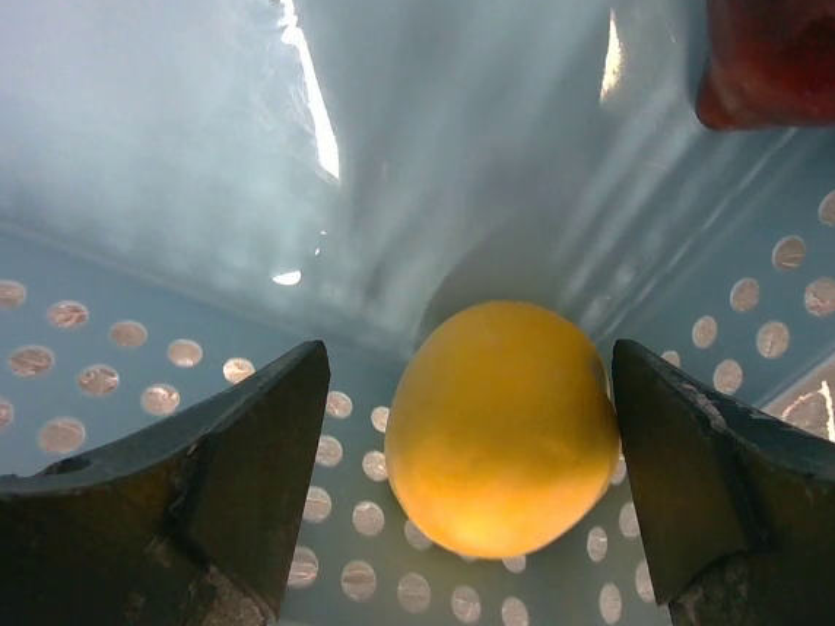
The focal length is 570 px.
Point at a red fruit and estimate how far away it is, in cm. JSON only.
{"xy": [822, 9], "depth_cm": 8.8}
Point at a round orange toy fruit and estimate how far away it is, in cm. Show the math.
Position in the image: (504, 437)
Endpoints: (476, 306), (521, 553)
Apparent span = √((521 - 476)² + (553 - 306)²) = 251 px
Physical span ≈ 5.9 cm
Distance = focal length · physical span / apparent span = 570 · 5.9 / 251 = 13.4 cm
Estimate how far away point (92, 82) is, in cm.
13.0
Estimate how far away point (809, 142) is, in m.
0.140
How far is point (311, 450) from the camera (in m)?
0.132
